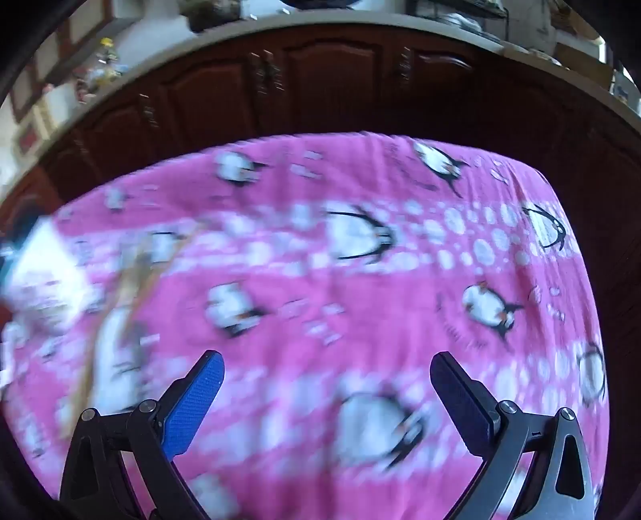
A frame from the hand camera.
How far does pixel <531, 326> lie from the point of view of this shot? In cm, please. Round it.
Around 11 centimetres

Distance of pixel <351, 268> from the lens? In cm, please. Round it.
Around 16 centimetres

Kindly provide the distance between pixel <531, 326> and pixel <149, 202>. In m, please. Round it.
Around 0.33 metres

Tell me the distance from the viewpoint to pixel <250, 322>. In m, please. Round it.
Around 0.14 metres

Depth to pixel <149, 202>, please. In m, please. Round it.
Around 0.19 metres

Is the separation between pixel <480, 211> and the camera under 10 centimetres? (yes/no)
No

